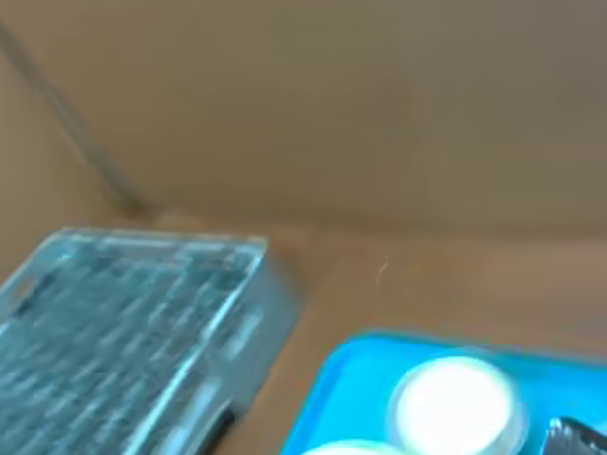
Report the depth value at the rack at <102, 360>.
A: 79.2 cm
B: 44.3 cm

A

what is distance of the cardboard wall at <409, 60> to the camera
A: 59.6 cm
B: 118.8 cm

A

The point at <24, 124> is less than 40 cm from camera, true?
A: Yes
B: No

B

